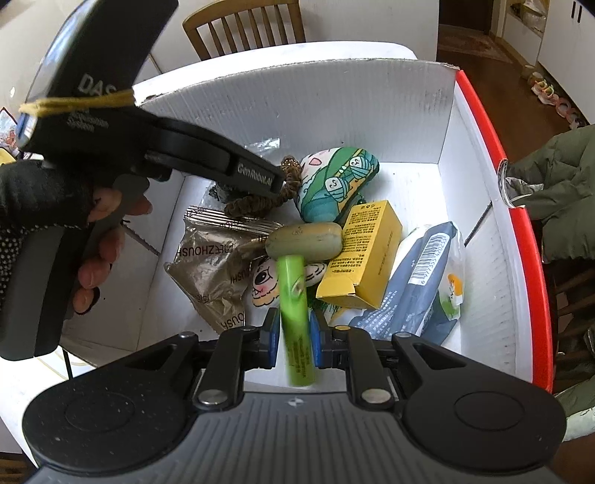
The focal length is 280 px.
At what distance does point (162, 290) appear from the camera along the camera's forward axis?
0.239 meters

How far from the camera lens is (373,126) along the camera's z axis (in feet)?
0.697

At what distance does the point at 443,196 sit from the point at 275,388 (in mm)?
212

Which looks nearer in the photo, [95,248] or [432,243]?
[95,248]

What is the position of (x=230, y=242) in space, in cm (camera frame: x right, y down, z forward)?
(-4.6, -0.4, 19.6)

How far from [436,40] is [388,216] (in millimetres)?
1197

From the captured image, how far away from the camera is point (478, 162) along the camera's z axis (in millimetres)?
137

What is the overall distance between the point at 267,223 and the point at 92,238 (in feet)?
0.407

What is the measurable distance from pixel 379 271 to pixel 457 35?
2815 millimetres

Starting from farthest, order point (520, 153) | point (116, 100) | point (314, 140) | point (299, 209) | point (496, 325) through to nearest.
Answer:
point (520, 153), point (314, 140), point (299, 209), point (496, 325), point (116, 100)

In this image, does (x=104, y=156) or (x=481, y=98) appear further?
(x=481, y=98)

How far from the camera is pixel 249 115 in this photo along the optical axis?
0.218 meters

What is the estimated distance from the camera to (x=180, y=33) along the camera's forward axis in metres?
0.884

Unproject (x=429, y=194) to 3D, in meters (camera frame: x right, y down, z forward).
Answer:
(0.120, -0.047, 0.225)

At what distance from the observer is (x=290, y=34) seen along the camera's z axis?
2.753ft

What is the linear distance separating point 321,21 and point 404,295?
1171mm

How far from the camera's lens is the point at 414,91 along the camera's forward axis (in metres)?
0.172

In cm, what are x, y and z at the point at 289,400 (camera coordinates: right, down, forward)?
(-0.1, 3.4, 5.6)

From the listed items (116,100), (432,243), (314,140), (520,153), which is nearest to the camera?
(116,100)

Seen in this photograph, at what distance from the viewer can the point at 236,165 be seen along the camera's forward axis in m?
0.118

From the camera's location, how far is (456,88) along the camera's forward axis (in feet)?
0.501

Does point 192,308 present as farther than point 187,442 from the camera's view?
Yes

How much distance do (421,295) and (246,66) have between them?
0.453 meters
